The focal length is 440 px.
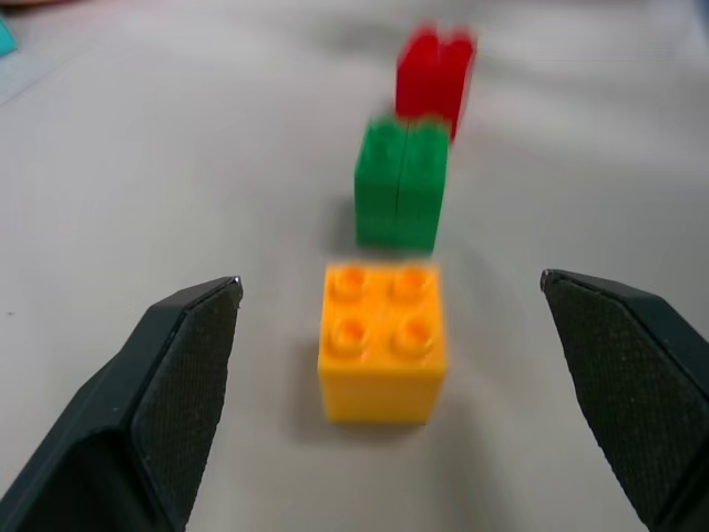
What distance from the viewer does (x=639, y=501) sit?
2.69 inches

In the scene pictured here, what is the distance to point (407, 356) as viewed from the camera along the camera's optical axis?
0.10m

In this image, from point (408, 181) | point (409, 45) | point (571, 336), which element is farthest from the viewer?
point (409, 45)

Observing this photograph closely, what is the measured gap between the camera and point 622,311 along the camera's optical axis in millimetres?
74

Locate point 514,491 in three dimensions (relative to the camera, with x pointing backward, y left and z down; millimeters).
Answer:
(-111, -41, 58)

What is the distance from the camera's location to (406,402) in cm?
11.5

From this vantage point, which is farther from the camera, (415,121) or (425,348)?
(415,121)

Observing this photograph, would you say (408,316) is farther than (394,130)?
No

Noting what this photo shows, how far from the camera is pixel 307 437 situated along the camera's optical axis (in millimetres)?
123

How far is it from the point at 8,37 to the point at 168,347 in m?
0.33

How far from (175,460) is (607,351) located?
7.4cm

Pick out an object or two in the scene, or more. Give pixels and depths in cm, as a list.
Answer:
- yellow-orange cube (383, 357): 10.4 cm

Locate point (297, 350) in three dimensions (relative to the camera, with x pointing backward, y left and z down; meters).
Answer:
(-0.140, 0.019, 0.027)

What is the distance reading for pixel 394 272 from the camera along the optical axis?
0.12m

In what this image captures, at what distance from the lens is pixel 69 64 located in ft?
0.89

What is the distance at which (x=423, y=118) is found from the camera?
198 millimetres

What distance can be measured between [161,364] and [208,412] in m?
0.02
